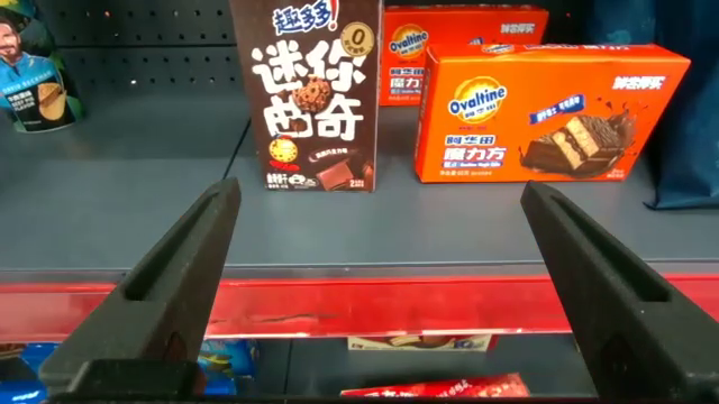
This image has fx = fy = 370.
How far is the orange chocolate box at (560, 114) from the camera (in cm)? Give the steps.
True size ≈ 17.3 cm
Edge pixels: (420, 114), (661, 114)
Size in the image = 661 - 420 = 241 px
Depth = focal length · true size / size in the image = 370 · 17.3 / 241 = 26.6 cm
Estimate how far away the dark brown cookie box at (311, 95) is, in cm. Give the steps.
True size ≈ 8.6 cm
Edge pixels: (247, 95), (375, 95)
Size in the image = 375 - 247 = 128 px
Depth = focal length · true size / size in the image = 370 · 8.6 / 128 = 24.9 cm
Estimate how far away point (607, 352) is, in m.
0.08
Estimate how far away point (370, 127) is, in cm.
25.4
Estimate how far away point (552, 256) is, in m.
0.11
